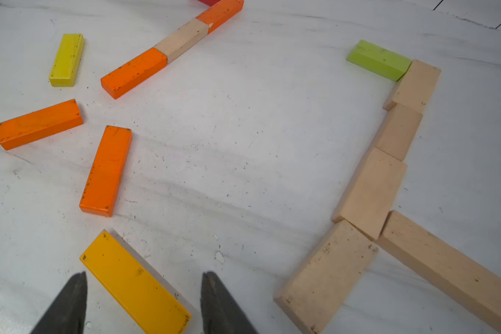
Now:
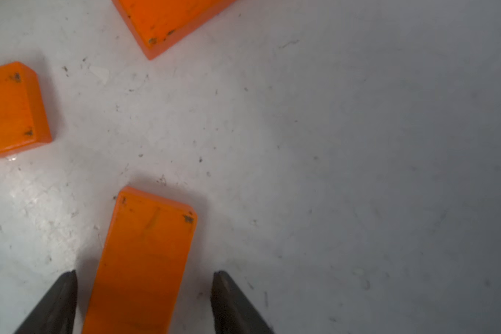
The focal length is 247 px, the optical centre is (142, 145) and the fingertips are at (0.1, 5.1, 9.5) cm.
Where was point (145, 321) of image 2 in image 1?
[114, 158]
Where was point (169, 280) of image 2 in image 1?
[123, 146]
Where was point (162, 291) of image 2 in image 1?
[120, 149]
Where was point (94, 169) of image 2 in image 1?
[97, 129]
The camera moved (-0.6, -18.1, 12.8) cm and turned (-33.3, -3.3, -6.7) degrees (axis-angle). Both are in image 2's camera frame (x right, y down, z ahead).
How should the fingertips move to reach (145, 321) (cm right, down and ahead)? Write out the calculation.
Same point in image 1: (114, 158)
Lens distortion: small
Without the rotation = (114, 158) rotated by (33.3, 3.3, 6.7) degrees = (133, -2)
Disparity in y = -2 − 321 = -323 px
Pixels from centre = -2 − 145 = -147 px
Depth = (focal length × move down − pixels from centre × move ahead) / disparity = (247 × (-18.1) − (-147) × 12.8) / (-323) = (-4470.7 − (-1881.6)) / (-323) = -2589.1 / (-323) = 8.0 cm
Right of the camera ≈ 0.1 cm
Down from the camera ≈ 5.4 cm
From the fingertips = (right, down, depth) − fingertips = (0.1, 5.4, 8.0) − (0.1, 5.1, 9.5) = (0.0, 0.3, -1.5) cm
Would the fingertips close on that exact spot? yes
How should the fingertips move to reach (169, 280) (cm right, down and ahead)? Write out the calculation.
Same point in image 1: (123, 146)
Lens distortion: small
Without the rotation = (123, 146) rotated by (33.3, 3.3, 6.7) degrees = (145, -17)
Disparity in y = -17 − 280 = -297 px
Pixels from centre = -17 − 145 = -162 px
Depth = (focal length × move down − pixels from centre × move ahead) / disparity = (247 × (-18.1) − (-162) × 12.8) / (-297) = (-4470.7 − (-2073.6)) / (-297) = -2397.1 / (-297) = 8.1 cm
Right of the camera ≈ 0.9 cm
Down from the camera ≈ 4.1 cm
From the fingertips = (right, down, depth) − fingertips = (0.9, 4.1, 8.1) − (0.1, 5.1, 9.5) = (0.8, -1.0, -1.4) cm
Would the fingertips close on that exact spot? maybe
